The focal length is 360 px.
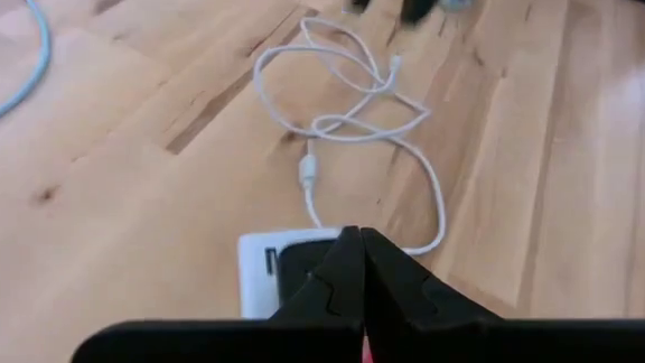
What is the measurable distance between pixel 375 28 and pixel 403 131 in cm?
12.3

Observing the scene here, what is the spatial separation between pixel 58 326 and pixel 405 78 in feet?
0.92

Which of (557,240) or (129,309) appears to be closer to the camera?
(129,309)

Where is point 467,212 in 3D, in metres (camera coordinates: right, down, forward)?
(0.097, 0.020, 0.240)

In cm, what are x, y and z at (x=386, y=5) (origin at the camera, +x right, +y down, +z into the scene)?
(6.4, -17.5, 35.8)

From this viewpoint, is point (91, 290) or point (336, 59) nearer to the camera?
point (91, 290)

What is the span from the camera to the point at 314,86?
0.28 meters

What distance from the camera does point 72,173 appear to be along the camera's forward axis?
20.6cm

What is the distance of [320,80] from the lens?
0.930ft

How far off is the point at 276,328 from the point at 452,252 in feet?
0.68

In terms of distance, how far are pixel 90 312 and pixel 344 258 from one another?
15.1cm

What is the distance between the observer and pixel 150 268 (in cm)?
18.6

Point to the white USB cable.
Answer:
[351,123]

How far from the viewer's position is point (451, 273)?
0.21 meters

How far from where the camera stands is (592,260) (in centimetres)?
23.7

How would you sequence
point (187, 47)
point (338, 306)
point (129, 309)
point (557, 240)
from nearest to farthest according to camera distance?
point (338, 306), point (129, 309), point (557, 240), point (187, 47)

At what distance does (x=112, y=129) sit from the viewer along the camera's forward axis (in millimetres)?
227

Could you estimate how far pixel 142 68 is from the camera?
0.26m
